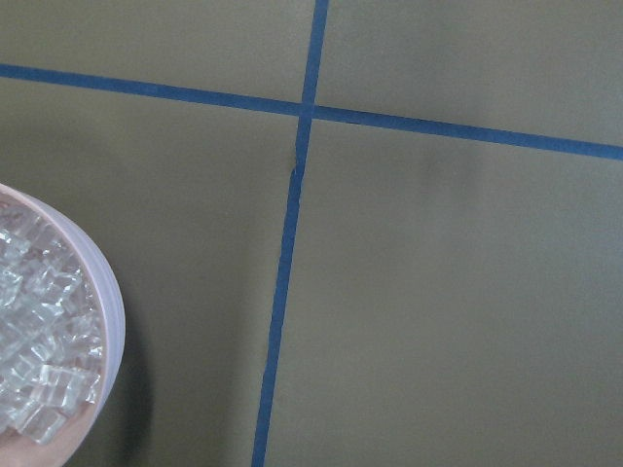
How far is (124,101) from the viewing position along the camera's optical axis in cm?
34.8

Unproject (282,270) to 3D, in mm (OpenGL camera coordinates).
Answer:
(-23, -30, -353)

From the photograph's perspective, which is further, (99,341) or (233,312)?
(233,312)

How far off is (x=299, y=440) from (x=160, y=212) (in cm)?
21.1

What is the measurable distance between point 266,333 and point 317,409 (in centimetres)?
7.3

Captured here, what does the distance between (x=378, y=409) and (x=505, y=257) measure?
0.16 m

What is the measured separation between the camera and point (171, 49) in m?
0.35

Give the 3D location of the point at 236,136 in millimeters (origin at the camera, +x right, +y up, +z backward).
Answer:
(-59, 74, -348)

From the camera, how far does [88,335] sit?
30.2cm

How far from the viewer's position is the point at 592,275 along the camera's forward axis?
1.149 ft

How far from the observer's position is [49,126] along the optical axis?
1.145 feet

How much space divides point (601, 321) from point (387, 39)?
275mm

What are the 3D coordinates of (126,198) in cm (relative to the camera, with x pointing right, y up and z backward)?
(-14.5, 2.6, -35.1)

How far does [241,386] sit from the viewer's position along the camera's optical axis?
1.169ft

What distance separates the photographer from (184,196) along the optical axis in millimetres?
350

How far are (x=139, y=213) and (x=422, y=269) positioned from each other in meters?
0.23

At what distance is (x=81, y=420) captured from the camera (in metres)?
0.30

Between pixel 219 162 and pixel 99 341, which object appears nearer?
pixel 99 341

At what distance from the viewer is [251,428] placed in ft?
1.17

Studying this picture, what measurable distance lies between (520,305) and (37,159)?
1.291 ft

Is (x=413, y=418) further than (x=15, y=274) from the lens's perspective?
Yes
